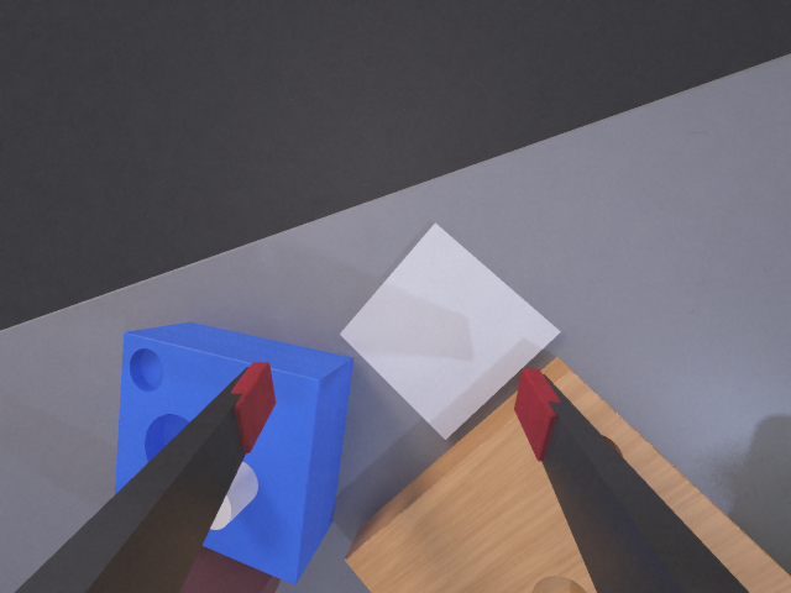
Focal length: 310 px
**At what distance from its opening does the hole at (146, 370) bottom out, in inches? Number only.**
0.2

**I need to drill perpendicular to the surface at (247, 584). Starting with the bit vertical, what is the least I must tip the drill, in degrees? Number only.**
90

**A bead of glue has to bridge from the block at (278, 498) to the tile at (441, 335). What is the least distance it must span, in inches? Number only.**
0.2

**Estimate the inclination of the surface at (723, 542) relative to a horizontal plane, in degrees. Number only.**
0

